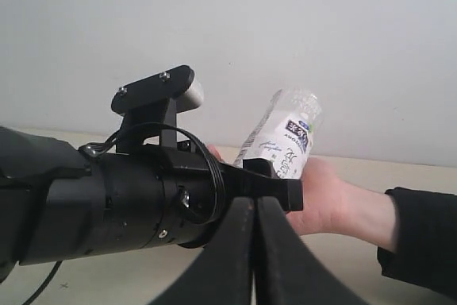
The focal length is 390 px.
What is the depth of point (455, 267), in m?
0.325
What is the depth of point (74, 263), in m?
0.456
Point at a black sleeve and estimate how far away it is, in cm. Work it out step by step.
Position in the image: (452, 244)
Edge pixels: (441, 293), (451, 195)
Apparent size = √((451 − 441)² + (293 − 195)²) = 99 px
Actual size ≈ 8.4 cm
Depth = focal length × actual size / apparent size = 390 × 8.4 / 99 = 33.1 cm
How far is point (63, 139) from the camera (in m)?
0.784
